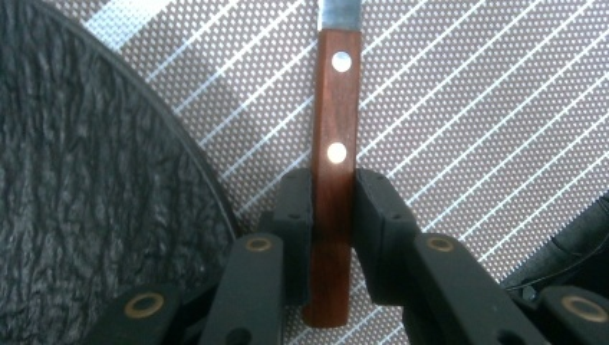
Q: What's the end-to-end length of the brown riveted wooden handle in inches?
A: 3.2
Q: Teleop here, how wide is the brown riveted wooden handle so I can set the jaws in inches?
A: 0.4
